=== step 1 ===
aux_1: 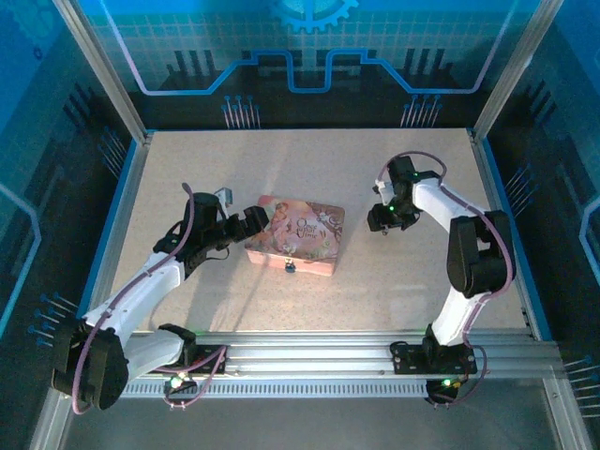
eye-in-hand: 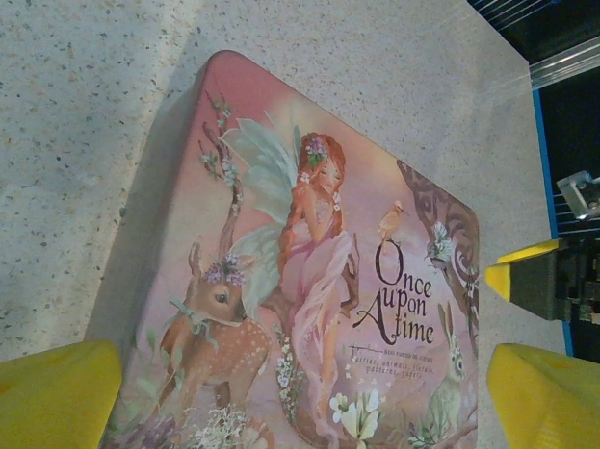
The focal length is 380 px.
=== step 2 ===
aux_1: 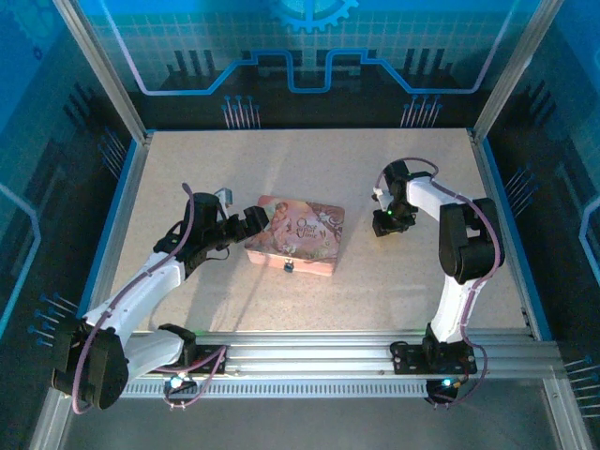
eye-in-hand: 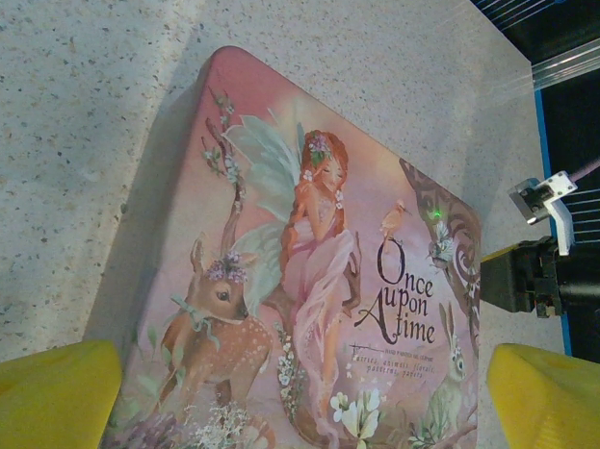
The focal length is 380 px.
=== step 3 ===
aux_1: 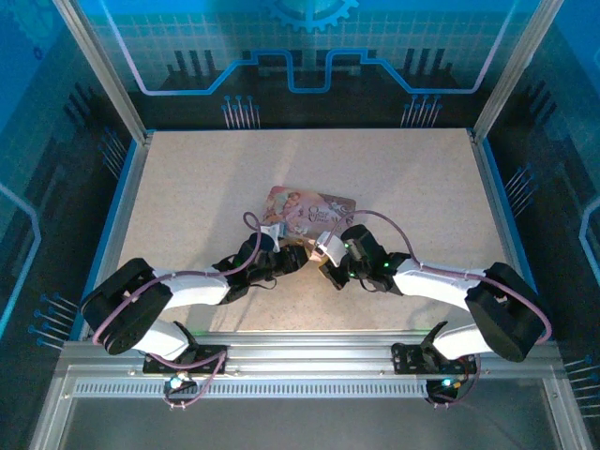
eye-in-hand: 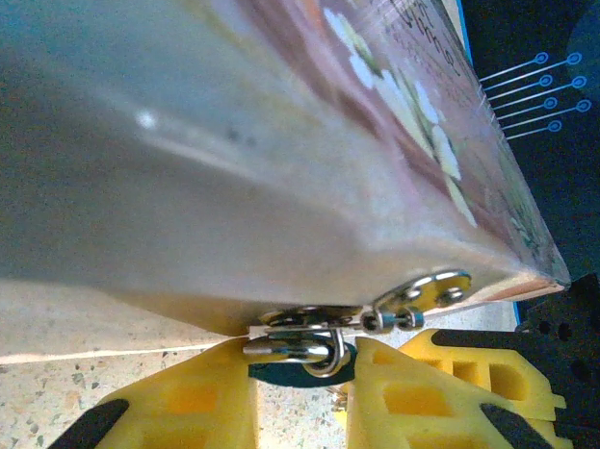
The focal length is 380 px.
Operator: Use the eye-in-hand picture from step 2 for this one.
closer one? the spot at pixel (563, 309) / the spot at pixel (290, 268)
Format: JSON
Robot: {"value": "spot at pixel (290, 268)"}
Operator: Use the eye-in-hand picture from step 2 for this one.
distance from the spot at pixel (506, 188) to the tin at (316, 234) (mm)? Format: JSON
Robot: {"value_mm": 485}
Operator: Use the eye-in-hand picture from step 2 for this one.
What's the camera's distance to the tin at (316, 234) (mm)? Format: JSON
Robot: {"value_mm": 184}
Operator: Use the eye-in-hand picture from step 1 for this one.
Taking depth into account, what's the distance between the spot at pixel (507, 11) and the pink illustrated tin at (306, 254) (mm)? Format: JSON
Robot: {"value_mm": 670}
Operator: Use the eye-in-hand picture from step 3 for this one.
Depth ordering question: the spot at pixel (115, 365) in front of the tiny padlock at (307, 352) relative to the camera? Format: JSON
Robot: {"value": false}
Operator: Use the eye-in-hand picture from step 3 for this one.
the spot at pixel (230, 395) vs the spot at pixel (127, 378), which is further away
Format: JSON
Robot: {"value": "spot at pixel (127, 378)"}
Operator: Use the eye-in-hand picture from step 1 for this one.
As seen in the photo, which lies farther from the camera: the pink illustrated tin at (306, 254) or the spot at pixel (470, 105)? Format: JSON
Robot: {"value": "spot at pixel (470, 105)"}
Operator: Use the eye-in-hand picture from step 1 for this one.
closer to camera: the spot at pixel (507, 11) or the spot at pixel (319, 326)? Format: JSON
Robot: {"value": "spot at pixel (319, 326)"}
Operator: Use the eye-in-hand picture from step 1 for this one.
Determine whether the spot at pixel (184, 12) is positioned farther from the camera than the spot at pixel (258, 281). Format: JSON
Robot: {"value": true}
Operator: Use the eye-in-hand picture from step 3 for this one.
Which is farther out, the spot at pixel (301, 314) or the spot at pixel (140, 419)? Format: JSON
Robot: {"value": "spot at pixel (301, 314)"}
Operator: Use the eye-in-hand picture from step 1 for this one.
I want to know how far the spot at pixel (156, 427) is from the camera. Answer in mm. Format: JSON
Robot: {"value_mm": 125}
